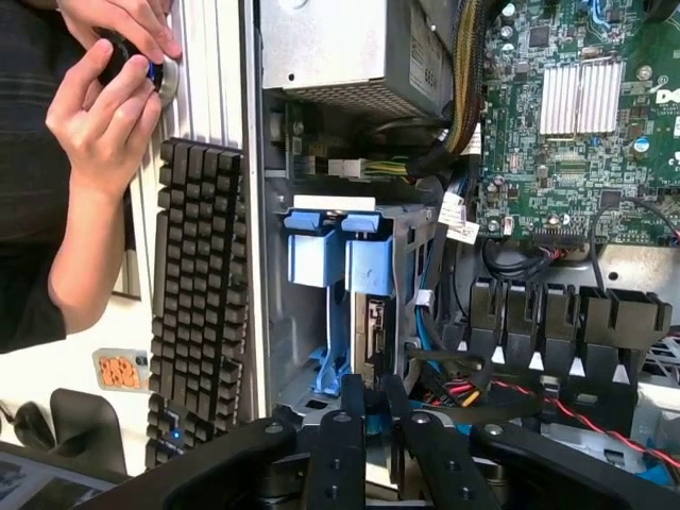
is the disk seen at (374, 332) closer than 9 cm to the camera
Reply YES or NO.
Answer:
NO
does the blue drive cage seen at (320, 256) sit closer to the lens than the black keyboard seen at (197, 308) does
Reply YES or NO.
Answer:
YES
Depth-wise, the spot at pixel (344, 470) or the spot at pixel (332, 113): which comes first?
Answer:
the spot at pixel (344, 470)
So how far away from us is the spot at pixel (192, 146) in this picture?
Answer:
about 40.4 cm
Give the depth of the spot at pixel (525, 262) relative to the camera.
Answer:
about 29.6 cm
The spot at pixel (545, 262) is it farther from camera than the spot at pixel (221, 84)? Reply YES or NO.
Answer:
NO
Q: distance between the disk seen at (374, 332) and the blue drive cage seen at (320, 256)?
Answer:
about 4.8 cm
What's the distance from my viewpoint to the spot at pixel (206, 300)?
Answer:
about 42.4 cm
